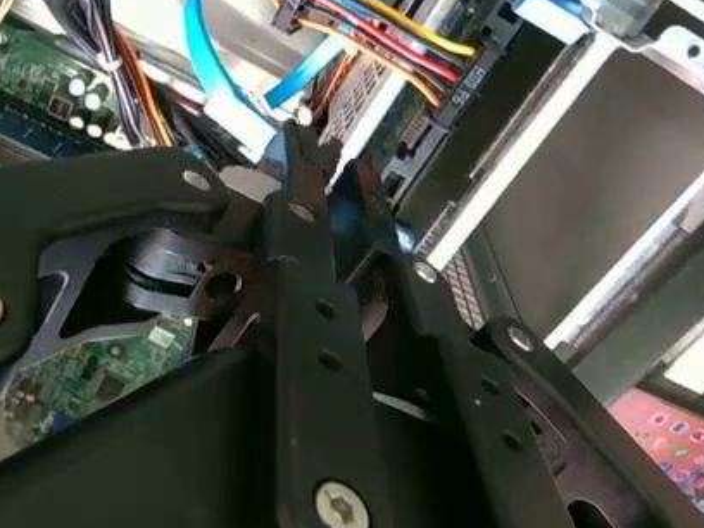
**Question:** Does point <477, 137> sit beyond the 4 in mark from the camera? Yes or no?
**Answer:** Yes.

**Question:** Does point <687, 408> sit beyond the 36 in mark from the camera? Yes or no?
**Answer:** No.

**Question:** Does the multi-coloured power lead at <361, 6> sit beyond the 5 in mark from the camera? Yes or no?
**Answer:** Yes.

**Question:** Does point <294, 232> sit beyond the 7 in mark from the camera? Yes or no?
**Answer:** No.

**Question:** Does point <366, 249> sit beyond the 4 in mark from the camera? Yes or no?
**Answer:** Yes.

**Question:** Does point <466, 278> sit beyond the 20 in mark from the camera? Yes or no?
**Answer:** No.

